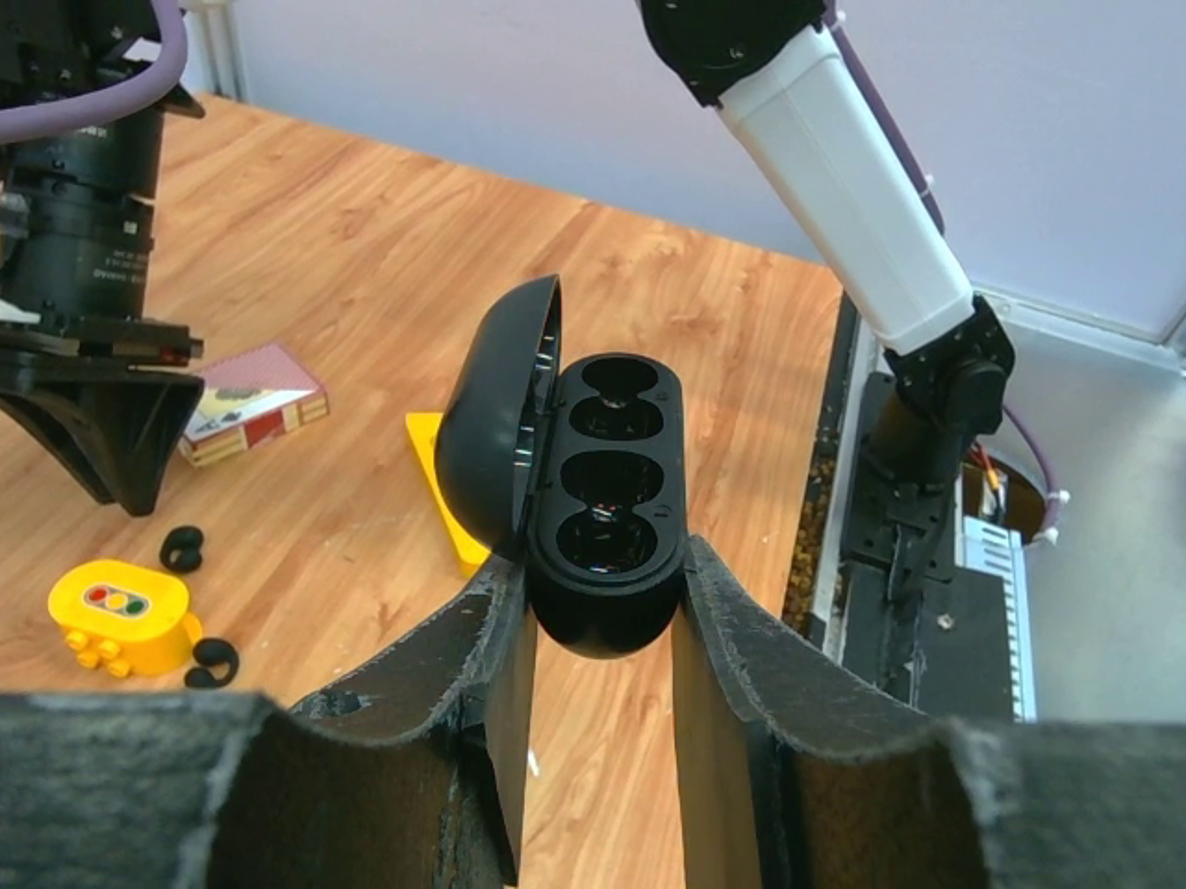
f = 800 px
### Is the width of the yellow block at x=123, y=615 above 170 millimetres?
no

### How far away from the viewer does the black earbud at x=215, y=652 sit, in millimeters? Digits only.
386

